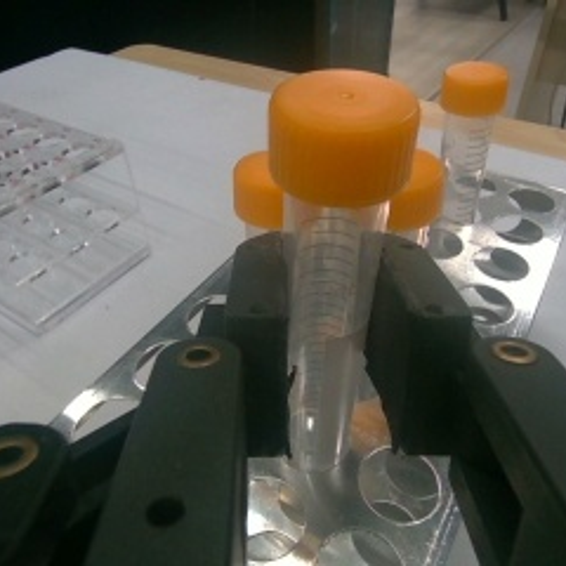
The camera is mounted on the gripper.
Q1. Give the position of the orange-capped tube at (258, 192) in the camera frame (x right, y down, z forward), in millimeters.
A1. [-6, -18, 104]

